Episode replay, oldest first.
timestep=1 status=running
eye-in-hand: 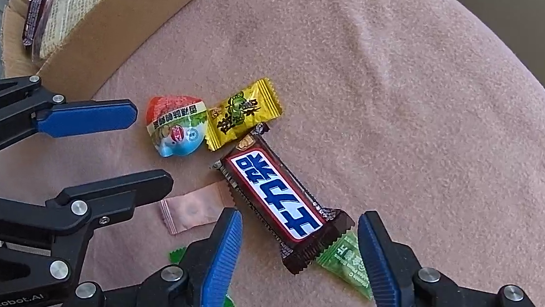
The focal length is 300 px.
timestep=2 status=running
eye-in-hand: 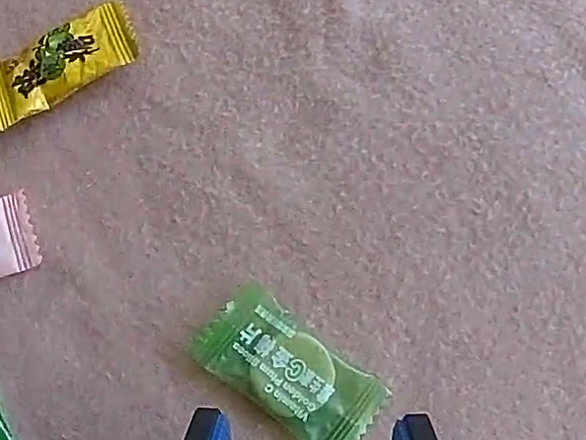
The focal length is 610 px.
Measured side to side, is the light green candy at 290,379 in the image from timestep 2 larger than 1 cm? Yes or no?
yes
